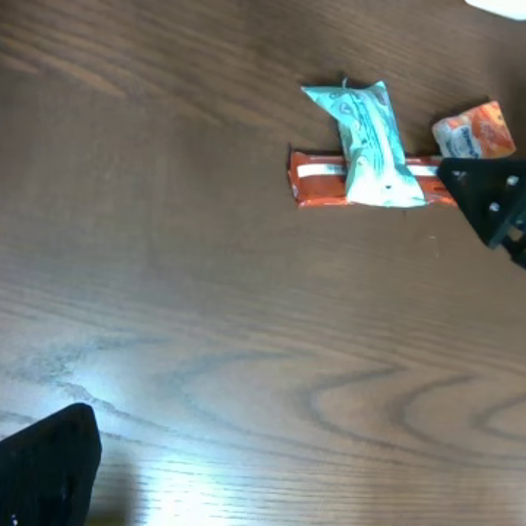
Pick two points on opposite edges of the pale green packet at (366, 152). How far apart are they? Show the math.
True size ≈ 10.6 cm
Edges: (343, 86), (386, 206)
Size in the image = sqrt((386 - 343)^2 + (206 - 86)^2) = 127 px
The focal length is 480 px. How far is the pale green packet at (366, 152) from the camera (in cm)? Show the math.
Distance from the camera = focal length * true size / size in the image = 480 * 10.6 / 127 = 40.1 cm
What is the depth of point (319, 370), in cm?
42.6
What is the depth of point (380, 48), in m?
0.441
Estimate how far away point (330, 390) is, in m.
0.429
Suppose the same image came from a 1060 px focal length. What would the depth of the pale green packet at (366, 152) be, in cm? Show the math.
Distance from the camera = focal length * true size / size in the image = 1060 * 10.6 / 127 = 88.5 cm
